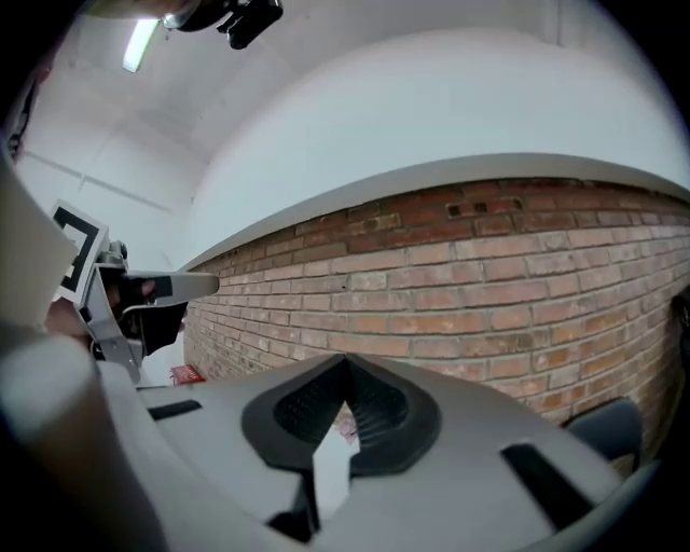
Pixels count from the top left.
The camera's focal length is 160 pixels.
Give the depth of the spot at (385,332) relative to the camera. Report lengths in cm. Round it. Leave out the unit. 40
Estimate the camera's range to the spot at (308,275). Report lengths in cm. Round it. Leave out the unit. 55
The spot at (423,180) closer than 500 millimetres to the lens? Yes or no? Yes
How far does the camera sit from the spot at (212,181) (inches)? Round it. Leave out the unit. 44
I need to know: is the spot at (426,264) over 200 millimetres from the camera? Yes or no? Yes
